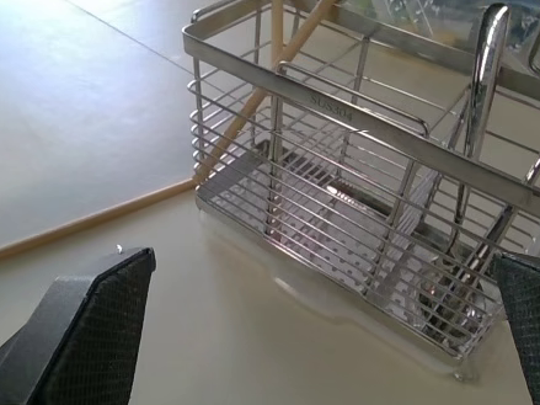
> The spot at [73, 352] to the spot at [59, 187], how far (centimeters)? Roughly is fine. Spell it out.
thirty-four centimetres
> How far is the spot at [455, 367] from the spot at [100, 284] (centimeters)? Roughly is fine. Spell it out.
twenty-six centimetres
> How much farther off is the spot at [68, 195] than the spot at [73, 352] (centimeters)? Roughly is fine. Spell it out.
thirty centimetres
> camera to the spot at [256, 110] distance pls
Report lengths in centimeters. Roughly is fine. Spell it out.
thirty-three centimetres
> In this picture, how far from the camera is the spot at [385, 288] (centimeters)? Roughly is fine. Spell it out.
thirty centimetres
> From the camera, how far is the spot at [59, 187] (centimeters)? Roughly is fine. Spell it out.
thirty-seven centimetres
